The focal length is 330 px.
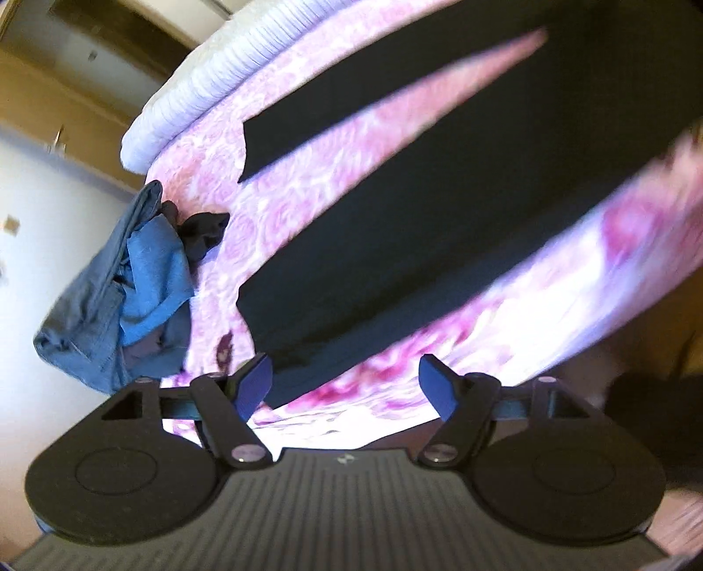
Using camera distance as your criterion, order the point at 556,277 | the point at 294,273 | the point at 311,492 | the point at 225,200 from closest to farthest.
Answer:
the point at 311,492 < the point at 556,277 < the point at 294,273 < the point at 225,200

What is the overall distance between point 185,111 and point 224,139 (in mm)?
238

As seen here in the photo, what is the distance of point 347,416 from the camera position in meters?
0.344

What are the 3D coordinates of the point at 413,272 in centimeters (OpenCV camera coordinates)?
(6.4, -1.8, 32.7)

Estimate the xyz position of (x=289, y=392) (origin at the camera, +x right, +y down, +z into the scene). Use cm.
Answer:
(-7.1, 11.9, 36.8)

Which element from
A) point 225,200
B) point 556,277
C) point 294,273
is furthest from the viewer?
point 225,200

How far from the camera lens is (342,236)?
0.389 meters

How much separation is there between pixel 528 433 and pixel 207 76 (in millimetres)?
949

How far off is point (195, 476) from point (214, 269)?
0.504m

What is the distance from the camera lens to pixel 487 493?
0.047 meters

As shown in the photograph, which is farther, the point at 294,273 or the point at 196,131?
the point at 196,131

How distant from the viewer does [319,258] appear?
1.305 ft

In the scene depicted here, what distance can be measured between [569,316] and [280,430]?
0.354 m

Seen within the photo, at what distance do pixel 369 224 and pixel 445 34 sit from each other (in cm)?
36.8

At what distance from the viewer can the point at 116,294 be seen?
515mm

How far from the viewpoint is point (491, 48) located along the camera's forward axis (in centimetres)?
34.3

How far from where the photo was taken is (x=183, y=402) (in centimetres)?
8.3

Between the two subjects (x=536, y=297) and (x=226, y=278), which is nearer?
(x=536, y=297)

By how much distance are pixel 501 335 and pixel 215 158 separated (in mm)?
666

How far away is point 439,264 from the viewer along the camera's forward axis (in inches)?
12.40

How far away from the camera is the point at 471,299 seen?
0.966 feet

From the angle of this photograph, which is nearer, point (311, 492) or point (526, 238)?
point (311, 492)

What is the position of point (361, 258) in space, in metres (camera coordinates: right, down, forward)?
(0.014, -0.036, 0.366)
